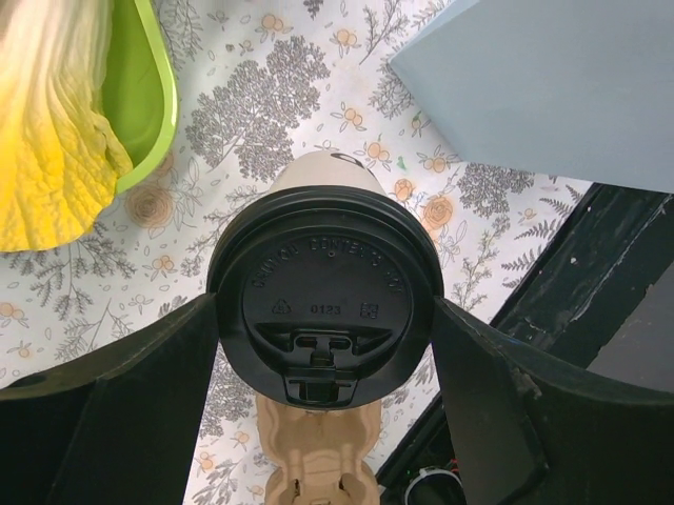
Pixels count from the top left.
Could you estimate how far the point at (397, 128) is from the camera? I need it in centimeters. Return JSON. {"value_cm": 35.7}
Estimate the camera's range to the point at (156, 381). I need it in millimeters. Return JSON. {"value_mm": 94}
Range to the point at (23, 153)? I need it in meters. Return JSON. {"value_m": 0.224}
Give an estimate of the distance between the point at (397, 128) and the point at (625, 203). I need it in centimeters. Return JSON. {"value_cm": 24.5}
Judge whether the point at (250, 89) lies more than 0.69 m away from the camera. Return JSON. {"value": false}
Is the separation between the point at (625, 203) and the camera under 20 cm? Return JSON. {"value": false}
